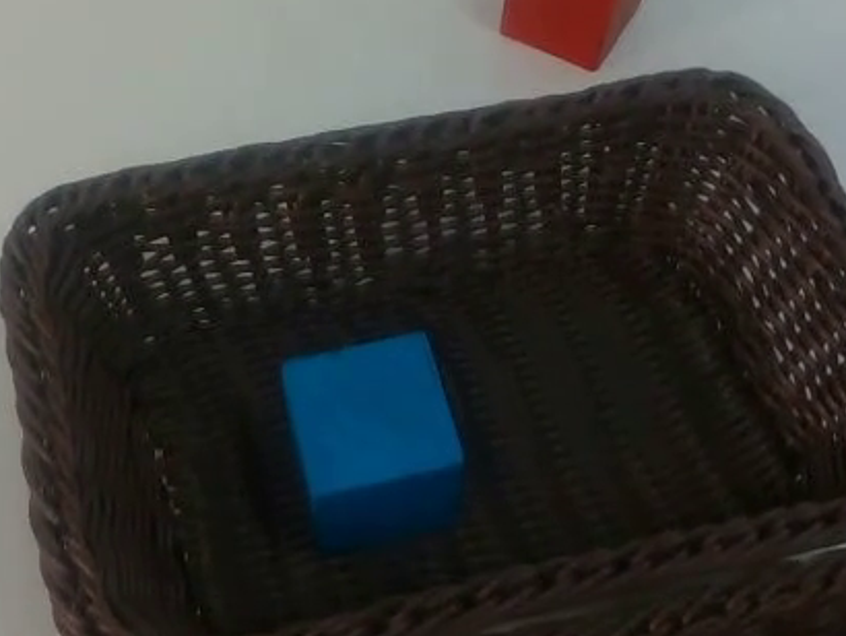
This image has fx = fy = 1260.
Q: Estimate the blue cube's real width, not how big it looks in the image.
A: 5.2 centimeters.
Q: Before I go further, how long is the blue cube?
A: 7.3 centimeters.
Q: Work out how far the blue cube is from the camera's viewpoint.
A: 39.5 centimeters.
